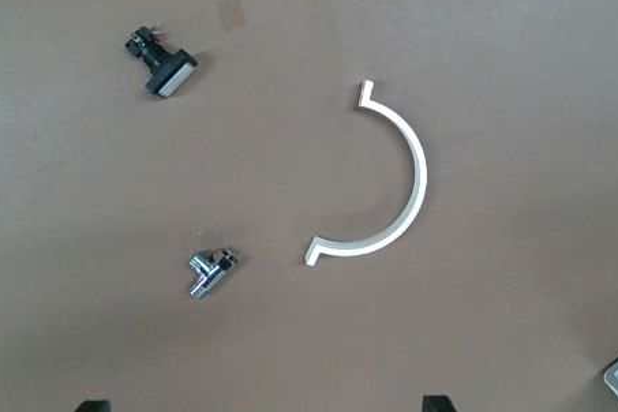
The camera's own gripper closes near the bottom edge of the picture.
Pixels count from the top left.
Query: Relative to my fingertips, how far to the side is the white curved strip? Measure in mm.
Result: right by 28
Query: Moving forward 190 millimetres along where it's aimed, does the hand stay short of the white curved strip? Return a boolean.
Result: true
